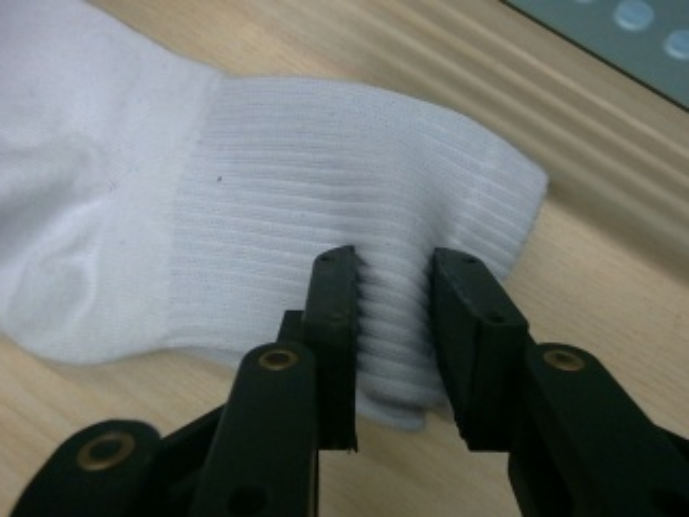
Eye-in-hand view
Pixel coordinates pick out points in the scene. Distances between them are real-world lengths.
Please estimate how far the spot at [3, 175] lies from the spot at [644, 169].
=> 0.169m
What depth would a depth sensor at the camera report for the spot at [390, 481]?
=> 0.128m
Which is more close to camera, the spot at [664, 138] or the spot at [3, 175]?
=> The spot at [3, 175]
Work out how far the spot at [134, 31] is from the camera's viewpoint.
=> 0.129m
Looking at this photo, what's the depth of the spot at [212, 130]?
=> 0.109m
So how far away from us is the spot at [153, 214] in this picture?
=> 0.108m
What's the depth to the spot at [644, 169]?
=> 0.136m
